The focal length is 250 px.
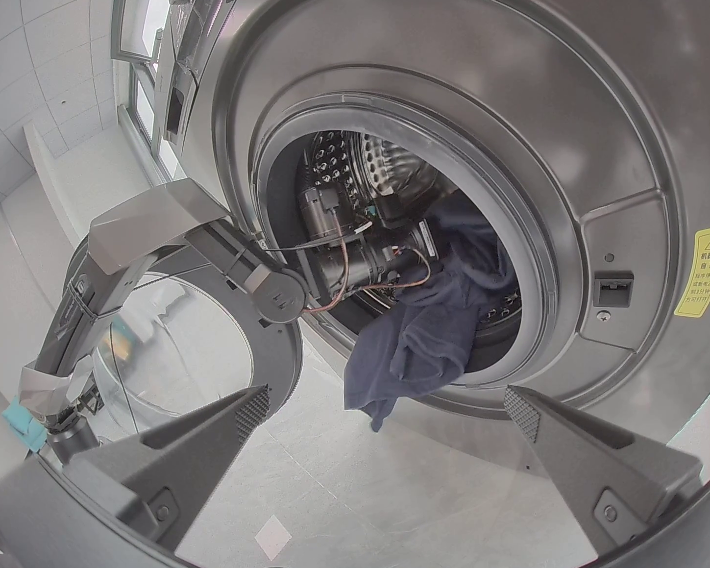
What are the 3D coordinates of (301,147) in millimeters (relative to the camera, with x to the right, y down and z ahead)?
(-54, -130, 223)

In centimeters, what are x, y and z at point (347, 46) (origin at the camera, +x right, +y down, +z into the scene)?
(-0.7, -12.5, 10.2)

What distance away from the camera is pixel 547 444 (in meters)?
0.064

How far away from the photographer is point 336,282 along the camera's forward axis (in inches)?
10.06

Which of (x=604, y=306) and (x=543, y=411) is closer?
(x=543, y=411)

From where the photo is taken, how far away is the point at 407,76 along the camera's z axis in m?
0.098

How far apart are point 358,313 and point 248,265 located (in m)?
0.199

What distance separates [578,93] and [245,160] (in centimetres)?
27.9

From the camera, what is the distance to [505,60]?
6.7cm

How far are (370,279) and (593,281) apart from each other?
0.197 meters

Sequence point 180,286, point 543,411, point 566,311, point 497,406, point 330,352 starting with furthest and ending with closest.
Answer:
1. point 330,352
2. point 180,286
3. point 497,406
4. point 566,311
5. point 543,411

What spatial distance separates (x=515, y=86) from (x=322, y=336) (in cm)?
41.7

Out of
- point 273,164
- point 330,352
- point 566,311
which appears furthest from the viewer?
point 330,352

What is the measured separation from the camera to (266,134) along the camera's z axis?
185mm

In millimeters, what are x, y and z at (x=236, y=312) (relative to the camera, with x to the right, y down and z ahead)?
(-176, 45, 365)

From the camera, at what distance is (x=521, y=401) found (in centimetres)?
8.2

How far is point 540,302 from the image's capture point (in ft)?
0.427

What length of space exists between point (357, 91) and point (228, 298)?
0.325 meters

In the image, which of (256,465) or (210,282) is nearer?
(210,282)

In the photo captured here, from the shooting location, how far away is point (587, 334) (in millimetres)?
122

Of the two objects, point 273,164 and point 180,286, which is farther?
point 180,286

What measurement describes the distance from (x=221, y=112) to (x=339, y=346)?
0.366m

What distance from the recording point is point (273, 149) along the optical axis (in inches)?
7.53
